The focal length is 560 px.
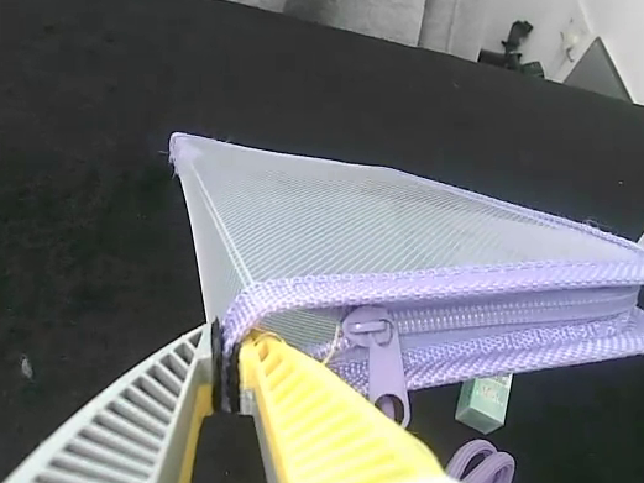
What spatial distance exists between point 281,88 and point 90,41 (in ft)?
0.407

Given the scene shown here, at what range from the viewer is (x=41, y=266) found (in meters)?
0.250

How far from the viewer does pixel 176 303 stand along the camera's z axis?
0.256m

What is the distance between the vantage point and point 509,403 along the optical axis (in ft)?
0.912

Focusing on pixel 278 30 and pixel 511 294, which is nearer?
pixel 511 294

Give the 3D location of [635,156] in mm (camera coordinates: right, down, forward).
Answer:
(228, -62, 420)

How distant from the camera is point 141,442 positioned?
9.3 cm

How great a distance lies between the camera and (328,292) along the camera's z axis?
143 millimetres

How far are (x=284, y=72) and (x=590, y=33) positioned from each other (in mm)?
1436

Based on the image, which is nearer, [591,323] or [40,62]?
[591,323]

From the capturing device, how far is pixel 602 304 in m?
0.184

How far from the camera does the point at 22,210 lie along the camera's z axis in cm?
26.6

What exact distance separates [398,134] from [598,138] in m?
0.161

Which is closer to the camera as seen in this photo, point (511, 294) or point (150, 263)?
point (511, 294)

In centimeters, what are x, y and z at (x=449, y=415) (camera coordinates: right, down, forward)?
(6.1, 8.3, 26.9)

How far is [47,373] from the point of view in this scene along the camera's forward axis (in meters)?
0.222

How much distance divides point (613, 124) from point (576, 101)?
0.032m
